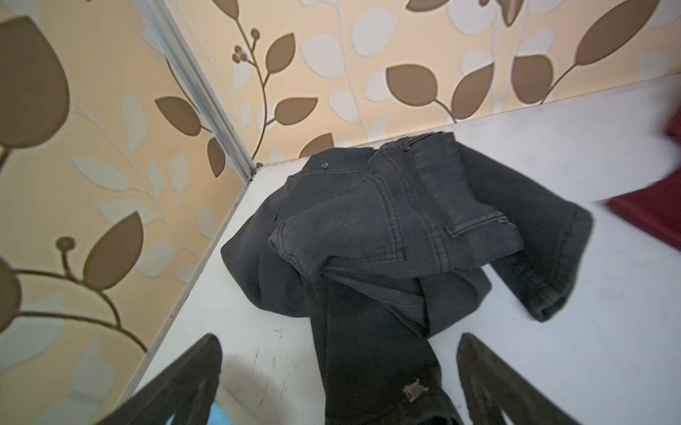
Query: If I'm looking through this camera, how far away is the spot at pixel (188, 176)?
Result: ~47.2cm
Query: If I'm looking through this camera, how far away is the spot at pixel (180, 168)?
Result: ~45.7cm
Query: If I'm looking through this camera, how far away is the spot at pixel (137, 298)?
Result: ~35.4cm
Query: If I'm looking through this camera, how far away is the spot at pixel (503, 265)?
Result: ~25.7cm
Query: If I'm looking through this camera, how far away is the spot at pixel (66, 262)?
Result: ~28.5cm
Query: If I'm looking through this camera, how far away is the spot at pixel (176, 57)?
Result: ~47.8cm
